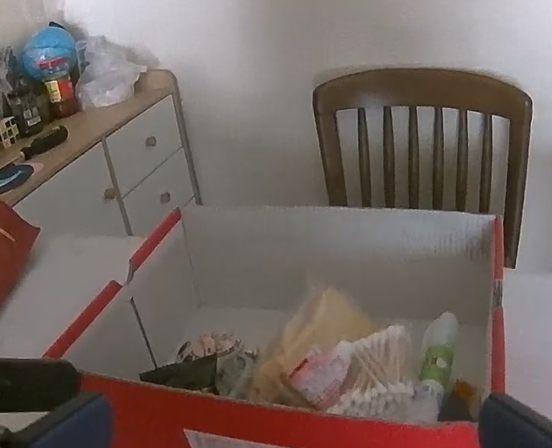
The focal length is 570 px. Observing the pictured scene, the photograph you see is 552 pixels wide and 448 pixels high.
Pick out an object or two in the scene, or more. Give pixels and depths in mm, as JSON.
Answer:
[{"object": "small green-and-white bottle", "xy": [437, 351], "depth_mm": 354}, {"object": "cluttered sideboard", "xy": [128, 157], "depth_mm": 1132}]

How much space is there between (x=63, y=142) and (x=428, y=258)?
82.5 centimetres

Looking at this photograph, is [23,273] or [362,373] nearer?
[362,373]

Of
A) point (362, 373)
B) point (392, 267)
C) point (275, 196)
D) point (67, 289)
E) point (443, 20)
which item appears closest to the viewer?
point (362, 373)

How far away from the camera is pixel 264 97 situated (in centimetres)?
126.0

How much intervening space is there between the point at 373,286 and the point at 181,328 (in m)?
0.180

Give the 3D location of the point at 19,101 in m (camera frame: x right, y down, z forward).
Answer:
(-0.555, -0.270, 1.121)

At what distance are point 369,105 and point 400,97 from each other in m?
0.067

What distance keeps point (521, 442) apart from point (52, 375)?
15.5 cm

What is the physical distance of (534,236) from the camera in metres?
1.205

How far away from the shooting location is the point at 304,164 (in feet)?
4.297

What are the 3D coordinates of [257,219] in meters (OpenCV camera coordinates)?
(-0.016, -0.004, 0.479)

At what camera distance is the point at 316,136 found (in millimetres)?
1267

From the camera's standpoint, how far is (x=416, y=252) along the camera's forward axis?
445 mm

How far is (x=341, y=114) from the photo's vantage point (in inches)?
47.37

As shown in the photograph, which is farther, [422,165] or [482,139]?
[422,165]

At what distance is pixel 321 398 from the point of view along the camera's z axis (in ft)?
1.065

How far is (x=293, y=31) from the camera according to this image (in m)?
1.160
